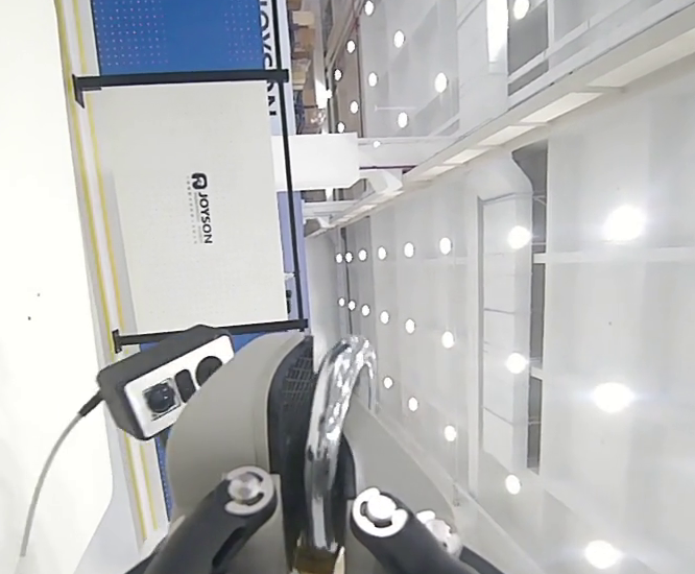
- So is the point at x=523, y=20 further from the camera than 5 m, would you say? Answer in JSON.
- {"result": true}
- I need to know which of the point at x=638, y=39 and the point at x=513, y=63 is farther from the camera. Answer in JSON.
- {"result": "point at x=513, y=63"}
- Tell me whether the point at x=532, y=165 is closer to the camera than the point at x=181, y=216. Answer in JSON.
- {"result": false}
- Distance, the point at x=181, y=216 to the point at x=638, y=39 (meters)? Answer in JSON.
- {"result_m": 5.57}
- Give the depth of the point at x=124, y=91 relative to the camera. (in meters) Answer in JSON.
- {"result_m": 2.84}
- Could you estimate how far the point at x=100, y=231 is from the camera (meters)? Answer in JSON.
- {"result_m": 2.90}
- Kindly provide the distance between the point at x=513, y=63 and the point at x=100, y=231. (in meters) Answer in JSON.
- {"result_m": 7.38}
